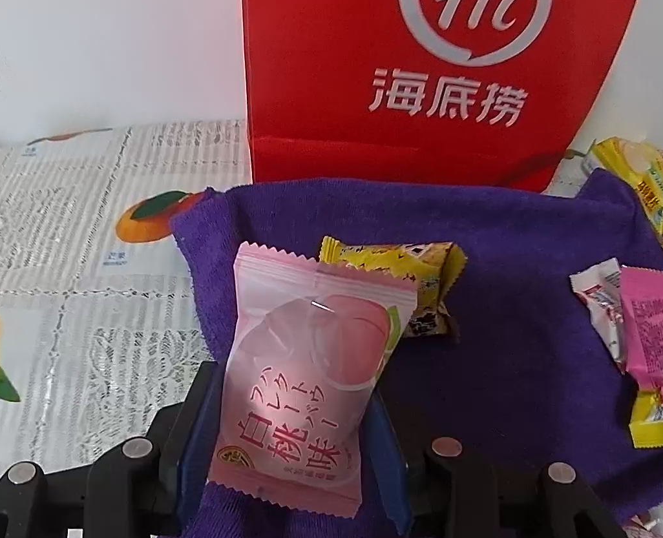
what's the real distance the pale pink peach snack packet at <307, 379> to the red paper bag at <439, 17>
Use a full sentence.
Measured in 3D, the distance from the pale pink peach snack packet at <307, 379> to the red paper bag at <439, 17> is 17.3 centimeters.

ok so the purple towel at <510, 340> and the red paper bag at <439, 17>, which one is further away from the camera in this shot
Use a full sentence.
Of the two, the purple towel at <510, 340> and the red paper bag at <439, 17>, the farther is the purple towel.

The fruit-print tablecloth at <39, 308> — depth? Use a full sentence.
The fruit-print tablecloth at <39, 308> has a depth from the camera of 18.8 centimeters.

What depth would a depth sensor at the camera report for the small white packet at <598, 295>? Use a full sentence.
The estimated depth of the small white packet at <598, 295> from the camera is 22.9 centimeters.

